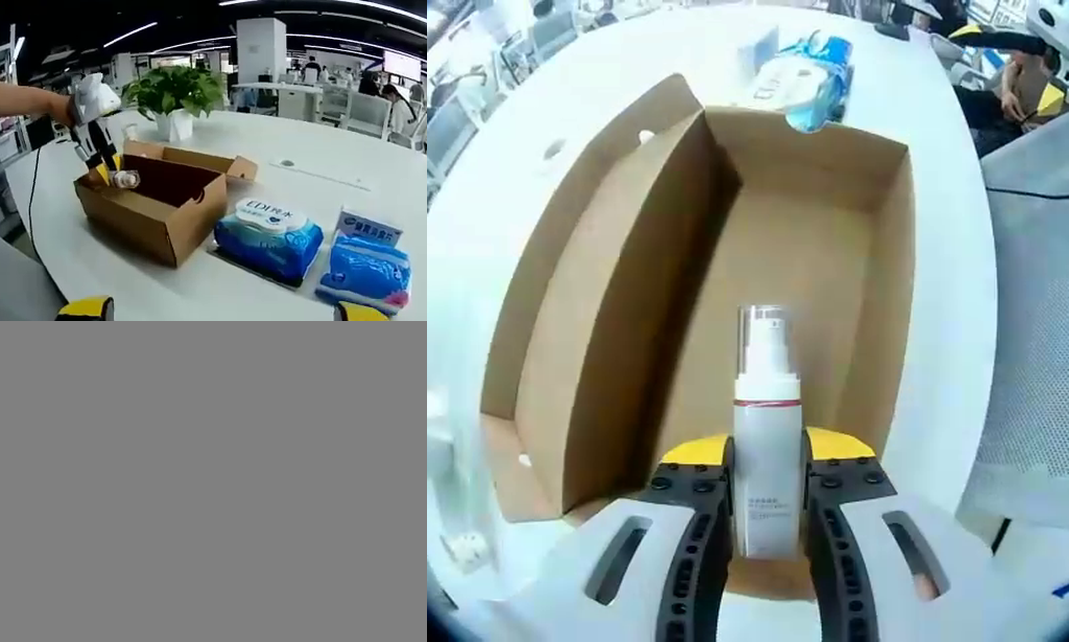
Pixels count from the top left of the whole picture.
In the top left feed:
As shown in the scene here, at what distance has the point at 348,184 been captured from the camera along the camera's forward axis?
1.597 ft

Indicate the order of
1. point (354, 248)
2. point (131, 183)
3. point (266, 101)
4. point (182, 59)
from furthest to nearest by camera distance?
1. point (182, 59)
2. point (266, 101)
3. point (131, 183)
4. point (354, 248)

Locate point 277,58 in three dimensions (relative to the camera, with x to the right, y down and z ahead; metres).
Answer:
(1.570, -2.711, 5.119)

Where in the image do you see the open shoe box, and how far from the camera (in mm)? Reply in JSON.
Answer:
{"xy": [154, 197], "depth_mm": 487}

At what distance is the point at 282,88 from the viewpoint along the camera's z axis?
313.4cm

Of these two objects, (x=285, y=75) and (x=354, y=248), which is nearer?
(x=354, y=248)

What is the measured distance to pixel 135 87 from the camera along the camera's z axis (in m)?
0.77

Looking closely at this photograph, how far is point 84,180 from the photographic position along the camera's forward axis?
16.71 inches

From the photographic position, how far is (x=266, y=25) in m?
4.82

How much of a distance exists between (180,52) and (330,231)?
6960mm

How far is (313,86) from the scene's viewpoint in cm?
469.6

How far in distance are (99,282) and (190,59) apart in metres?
6.86

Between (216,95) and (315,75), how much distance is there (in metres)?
5.18

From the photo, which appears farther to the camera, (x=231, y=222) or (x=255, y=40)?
(x=255, y=40)

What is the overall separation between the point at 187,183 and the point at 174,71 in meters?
0.48

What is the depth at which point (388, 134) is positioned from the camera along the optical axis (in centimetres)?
175.2

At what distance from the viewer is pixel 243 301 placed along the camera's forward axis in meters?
0.24

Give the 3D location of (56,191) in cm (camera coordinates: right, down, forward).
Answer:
(-50.1, 7.4, 57.2)
